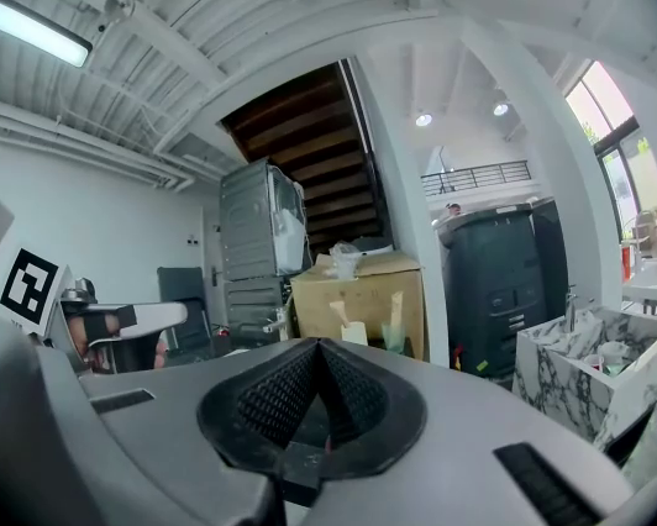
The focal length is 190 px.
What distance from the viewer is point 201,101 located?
1019mm

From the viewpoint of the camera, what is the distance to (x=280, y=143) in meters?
1.682

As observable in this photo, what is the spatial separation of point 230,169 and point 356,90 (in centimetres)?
174.7

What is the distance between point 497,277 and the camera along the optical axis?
793 mm

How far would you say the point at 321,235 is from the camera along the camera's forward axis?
9.113 ft

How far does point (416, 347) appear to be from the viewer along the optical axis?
25.85 inches

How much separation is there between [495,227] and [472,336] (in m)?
0.601

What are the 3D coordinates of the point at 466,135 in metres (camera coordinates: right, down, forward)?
(2.873, -2.561, 2.808)

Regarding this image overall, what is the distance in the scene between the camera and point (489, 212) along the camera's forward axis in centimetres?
77.0

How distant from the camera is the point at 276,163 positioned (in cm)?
123.2

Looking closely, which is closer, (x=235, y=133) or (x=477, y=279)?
(x=477, y=279)

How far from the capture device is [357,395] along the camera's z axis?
0.253ft

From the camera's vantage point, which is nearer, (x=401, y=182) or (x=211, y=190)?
(x=401, y=182)

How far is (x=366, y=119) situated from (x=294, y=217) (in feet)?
4.188

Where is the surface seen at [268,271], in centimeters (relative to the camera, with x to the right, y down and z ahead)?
(-37.5, 5.4, 114.2)

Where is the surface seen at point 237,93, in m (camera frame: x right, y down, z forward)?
(-0.737, -1.350, 1.055)

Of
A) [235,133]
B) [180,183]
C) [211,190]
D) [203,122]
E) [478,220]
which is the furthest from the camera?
[211,190]

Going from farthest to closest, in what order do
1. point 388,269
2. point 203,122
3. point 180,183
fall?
1. point 180,183
2. point 203,122
3. point 388,269

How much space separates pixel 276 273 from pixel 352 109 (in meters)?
1.564

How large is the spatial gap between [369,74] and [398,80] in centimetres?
235.8

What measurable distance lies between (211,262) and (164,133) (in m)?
1.863

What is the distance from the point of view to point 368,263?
91.4 cm

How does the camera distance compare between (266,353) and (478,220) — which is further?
(478,220)
